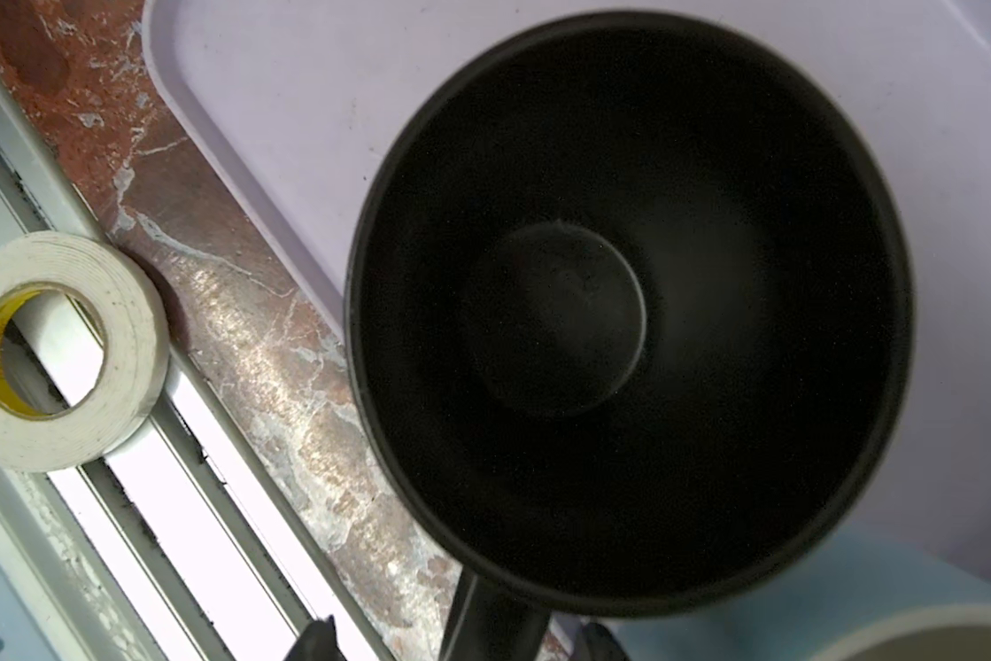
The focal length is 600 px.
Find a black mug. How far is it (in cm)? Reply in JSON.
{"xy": [631, 278], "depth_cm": 18.7}
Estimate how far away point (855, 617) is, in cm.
9.2
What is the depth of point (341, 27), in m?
0.20
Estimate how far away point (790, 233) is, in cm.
11.5
